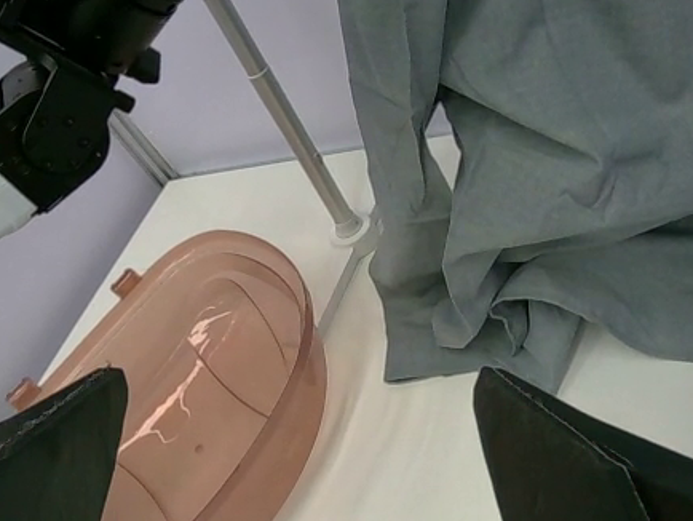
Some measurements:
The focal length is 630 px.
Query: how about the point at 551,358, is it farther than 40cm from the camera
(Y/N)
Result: Y.
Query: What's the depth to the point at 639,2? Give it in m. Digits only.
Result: 0.376
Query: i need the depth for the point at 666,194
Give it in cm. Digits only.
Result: 41.3
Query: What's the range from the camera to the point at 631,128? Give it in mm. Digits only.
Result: 408
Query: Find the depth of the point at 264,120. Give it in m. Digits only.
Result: 0.980
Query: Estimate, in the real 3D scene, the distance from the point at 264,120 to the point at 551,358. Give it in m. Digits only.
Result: 0.611
